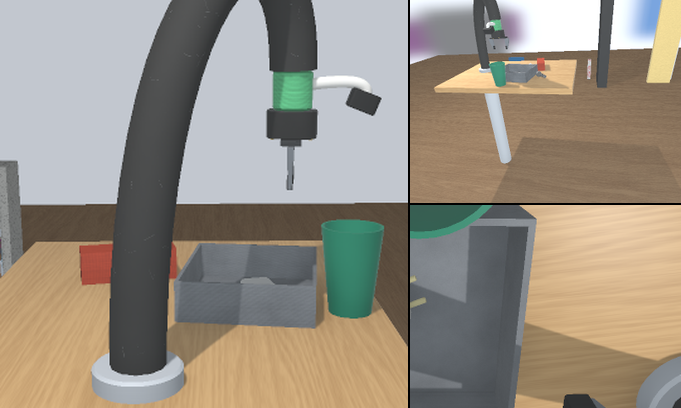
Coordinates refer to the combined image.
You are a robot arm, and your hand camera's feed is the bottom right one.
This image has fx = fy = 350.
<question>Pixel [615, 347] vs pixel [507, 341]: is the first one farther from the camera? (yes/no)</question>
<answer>yes</answer>
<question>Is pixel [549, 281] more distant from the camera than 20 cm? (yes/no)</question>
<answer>yes</answer>
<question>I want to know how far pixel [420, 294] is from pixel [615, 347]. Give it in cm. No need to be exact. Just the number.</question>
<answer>17</answer>
